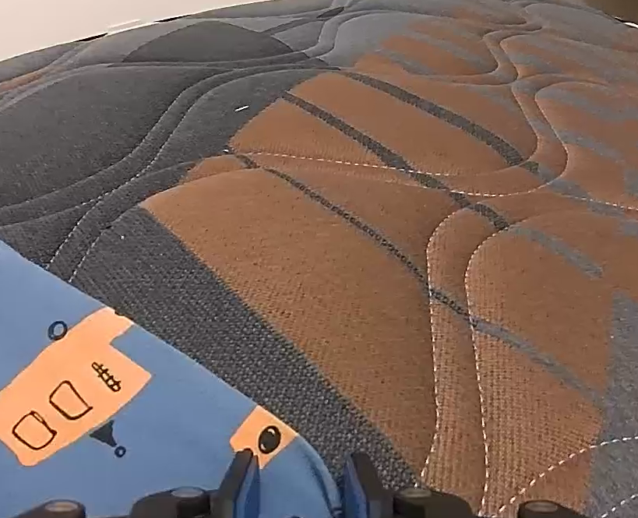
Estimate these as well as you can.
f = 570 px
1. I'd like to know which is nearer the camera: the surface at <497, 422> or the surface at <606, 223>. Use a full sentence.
Looking at the surface at <497, 422> and the surface at <606, 223>, the camera sits closer to the surface at <497, 422>.
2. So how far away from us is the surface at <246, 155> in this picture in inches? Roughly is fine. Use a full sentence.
From where the picture was taken, the surface at <246, 155> is about 13 inches away.
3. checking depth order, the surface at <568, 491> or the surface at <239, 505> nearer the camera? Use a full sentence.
For the surface at <568, 491> versus the surface at <239, 505>, closer to the camera is the surface at <239, 505>.
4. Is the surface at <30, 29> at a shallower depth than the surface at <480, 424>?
no
